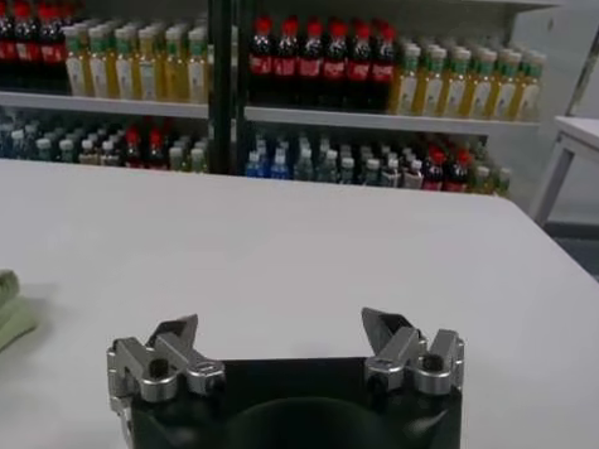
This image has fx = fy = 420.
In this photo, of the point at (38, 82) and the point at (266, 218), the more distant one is the point at (38, 82).
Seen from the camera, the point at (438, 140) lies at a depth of 1.46 m.
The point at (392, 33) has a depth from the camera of 1.21 m.
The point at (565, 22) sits 1.20 m from the camera.
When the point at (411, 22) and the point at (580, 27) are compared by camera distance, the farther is the point at (411, 22).
